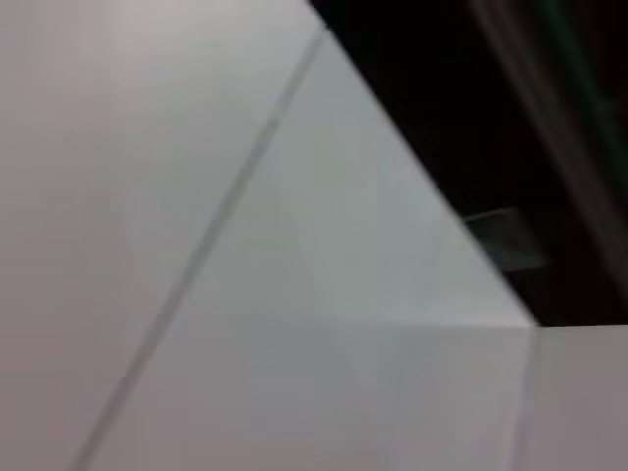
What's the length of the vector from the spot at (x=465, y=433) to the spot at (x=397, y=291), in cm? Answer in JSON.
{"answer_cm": 25}
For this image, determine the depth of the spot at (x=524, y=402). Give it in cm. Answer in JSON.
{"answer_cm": 104}
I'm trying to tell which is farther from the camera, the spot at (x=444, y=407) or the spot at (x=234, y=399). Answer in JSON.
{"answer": "spot at (x=444, y=407)"}
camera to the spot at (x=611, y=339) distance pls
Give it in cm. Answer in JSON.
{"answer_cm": 113}
